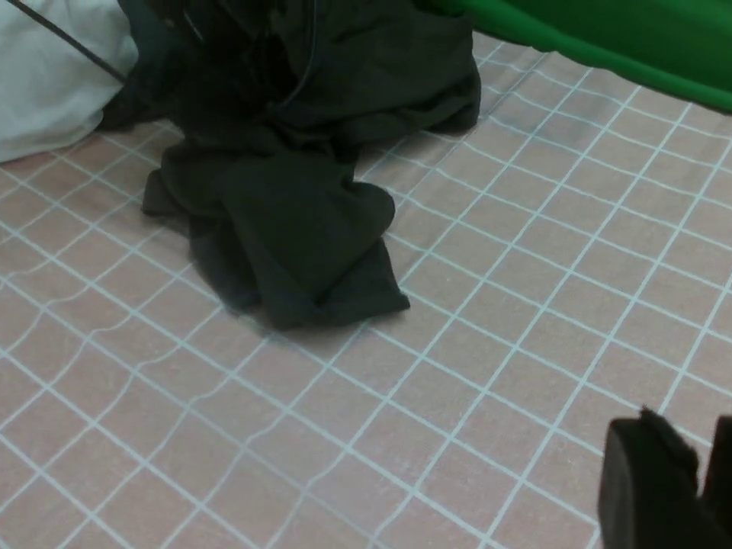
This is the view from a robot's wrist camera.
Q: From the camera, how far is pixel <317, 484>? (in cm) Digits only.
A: 40.0
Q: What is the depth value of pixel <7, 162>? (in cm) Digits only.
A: 65.1
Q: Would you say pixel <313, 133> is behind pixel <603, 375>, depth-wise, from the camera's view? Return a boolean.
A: True
